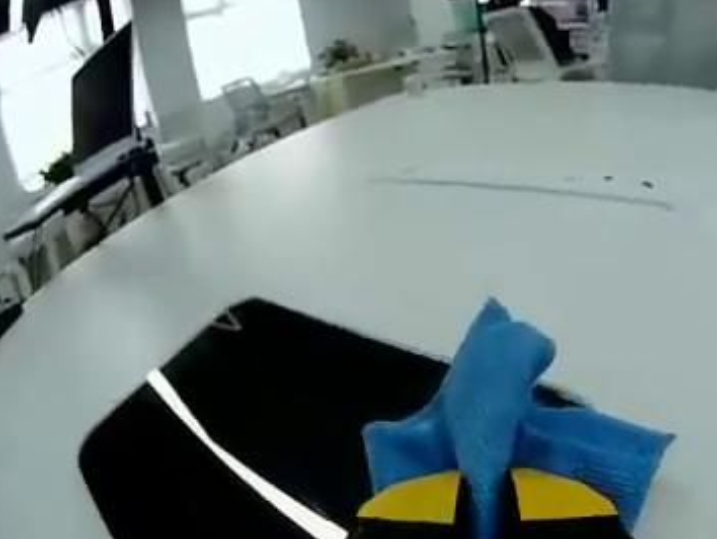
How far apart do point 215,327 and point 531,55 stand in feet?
6.656

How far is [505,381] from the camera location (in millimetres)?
116

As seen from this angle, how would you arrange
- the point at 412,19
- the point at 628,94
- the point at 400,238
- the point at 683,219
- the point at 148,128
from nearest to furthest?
the point at 683,219, the point at 400,238, the point at 628,94, the point at 148,128, the point at 412,19

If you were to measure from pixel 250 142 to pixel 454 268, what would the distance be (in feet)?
13.596

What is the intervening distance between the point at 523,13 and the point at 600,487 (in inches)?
78.51

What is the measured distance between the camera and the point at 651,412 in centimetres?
12.2

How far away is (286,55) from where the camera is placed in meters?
4.913

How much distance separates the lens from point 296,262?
1.045 ft

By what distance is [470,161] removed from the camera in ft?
1.363

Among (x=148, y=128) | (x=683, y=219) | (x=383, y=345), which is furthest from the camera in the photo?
(x=148, y=128)

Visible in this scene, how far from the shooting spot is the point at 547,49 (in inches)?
63.73

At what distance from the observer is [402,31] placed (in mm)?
5865

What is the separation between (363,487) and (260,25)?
18.326ft

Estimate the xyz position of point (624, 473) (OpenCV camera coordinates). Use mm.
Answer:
(67, 55, 87)

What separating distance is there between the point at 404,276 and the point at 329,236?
0.107 metres

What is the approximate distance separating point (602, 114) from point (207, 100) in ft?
15.741

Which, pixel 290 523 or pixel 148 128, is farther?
pixel 148 128

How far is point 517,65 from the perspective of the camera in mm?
1912

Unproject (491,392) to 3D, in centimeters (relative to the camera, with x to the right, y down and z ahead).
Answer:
(3.7, 3.6, 11.5)

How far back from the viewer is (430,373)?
0.172 metres

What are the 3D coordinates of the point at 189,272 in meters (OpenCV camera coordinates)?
(-0.158, 0.002, 0.373)

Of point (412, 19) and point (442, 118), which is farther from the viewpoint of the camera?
point (412, 19)

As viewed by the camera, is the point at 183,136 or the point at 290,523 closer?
the point at 290,523
